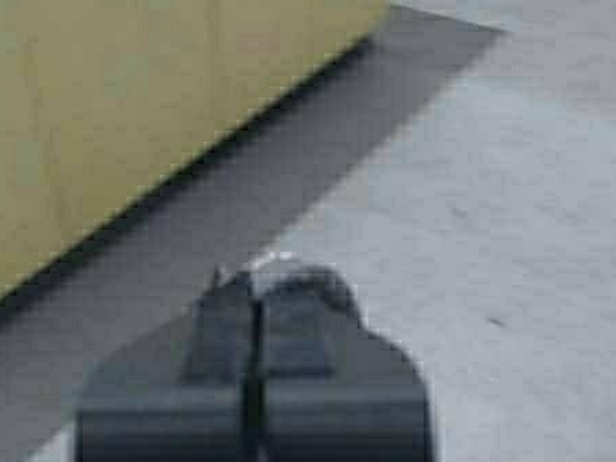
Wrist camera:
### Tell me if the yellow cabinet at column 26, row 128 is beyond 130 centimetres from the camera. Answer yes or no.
Yes

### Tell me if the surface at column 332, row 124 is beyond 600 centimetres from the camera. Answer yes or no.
No

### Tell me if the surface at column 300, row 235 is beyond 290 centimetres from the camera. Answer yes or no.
No

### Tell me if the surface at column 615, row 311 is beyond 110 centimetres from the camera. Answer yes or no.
Yes

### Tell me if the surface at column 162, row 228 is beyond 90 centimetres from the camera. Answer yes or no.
Yes

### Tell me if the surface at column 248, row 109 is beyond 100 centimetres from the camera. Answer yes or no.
Yes

